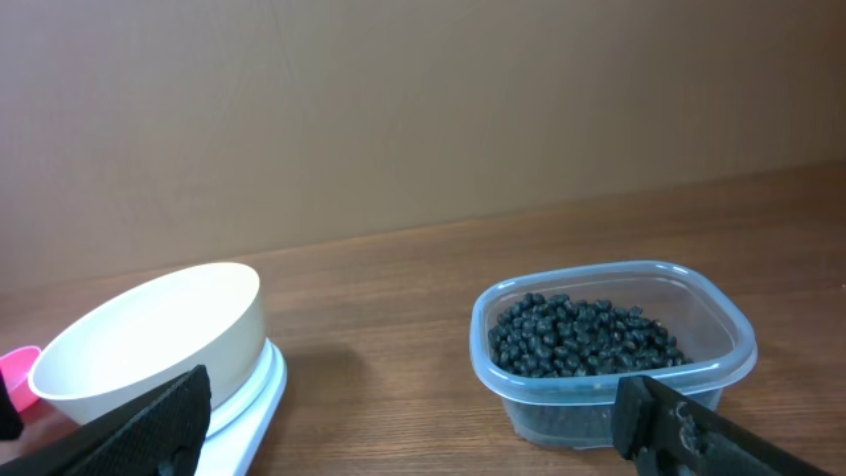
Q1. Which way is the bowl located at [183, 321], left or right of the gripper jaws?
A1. Left.

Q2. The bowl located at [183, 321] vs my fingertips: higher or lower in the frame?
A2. Higher.

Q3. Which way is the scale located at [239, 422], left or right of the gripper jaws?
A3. Left.

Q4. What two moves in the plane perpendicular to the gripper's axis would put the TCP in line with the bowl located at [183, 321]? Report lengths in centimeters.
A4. 22.6 centimeters left, then 17.0 centimeters down.

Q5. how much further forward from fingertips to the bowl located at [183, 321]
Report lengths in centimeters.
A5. 26.1 centimeters.

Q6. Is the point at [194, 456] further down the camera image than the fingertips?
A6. Yes.

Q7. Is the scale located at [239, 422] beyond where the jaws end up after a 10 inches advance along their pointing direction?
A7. No.

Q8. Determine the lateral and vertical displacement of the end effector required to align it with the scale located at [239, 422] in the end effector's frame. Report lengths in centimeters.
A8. 13.6 centimeters left, then 19.0 centimeters down.

